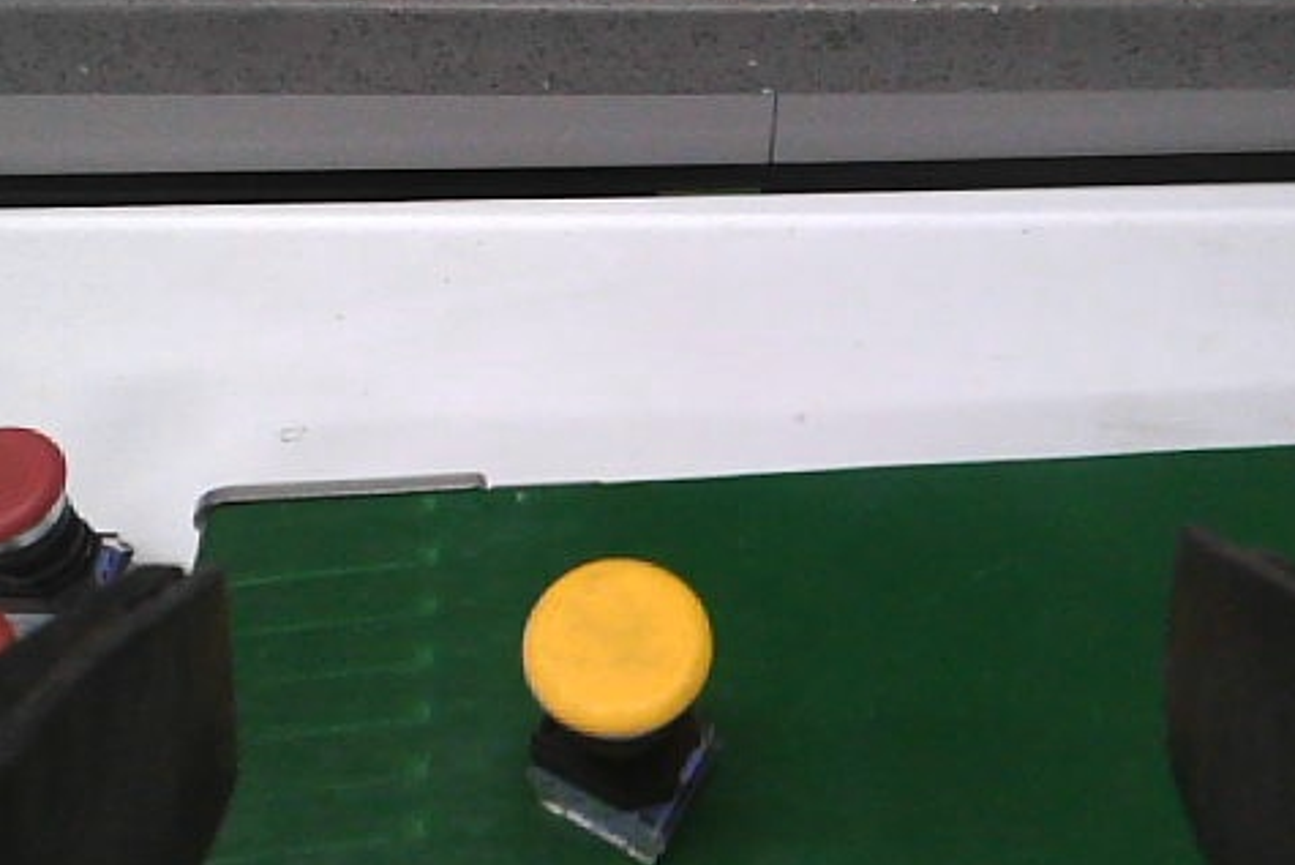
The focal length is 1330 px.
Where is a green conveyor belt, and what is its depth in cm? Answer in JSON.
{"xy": [933, 839], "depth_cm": 31.7}
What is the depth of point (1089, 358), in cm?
50.2
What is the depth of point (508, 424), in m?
0.476
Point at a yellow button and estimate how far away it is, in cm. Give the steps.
Pixel: (620, 634)
Edges: (524, 649), (712, 649)
Size in the image = 712 - 524 = 188 px
Physical size: about 3.9 cm
Distance = focal length * physical size / size in the image = 1330 * 3.9 / 188 = 27.6 cm
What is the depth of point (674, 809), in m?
0.308
